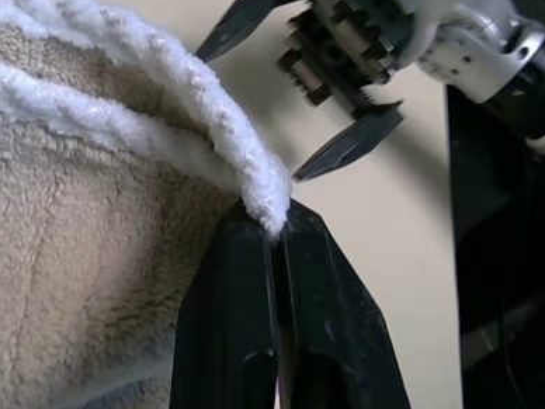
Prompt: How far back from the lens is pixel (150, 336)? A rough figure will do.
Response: approx. 17 centimeters

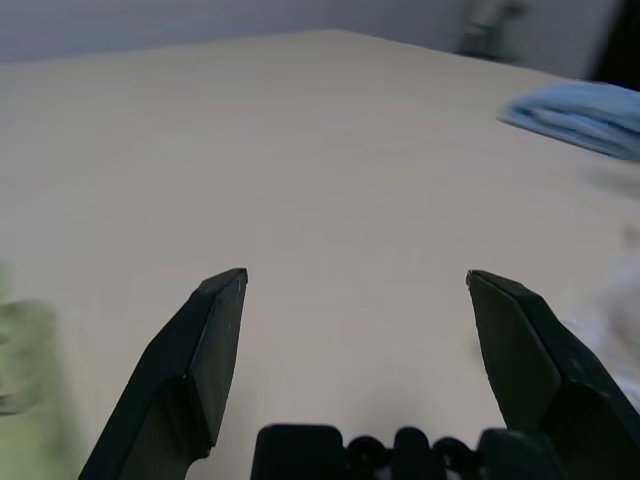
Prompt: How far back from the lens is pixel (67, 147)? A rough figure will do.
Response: approx. 46 centimeters

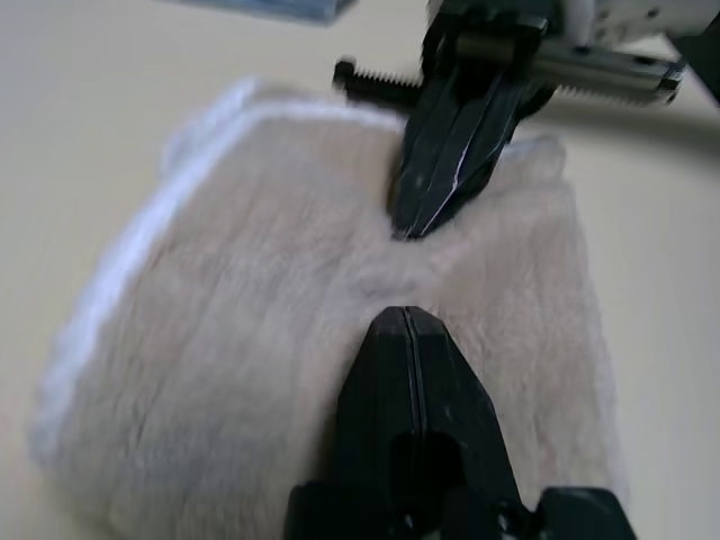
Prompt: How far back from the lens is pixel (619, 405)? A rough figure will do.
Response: approx. 14 centimeters

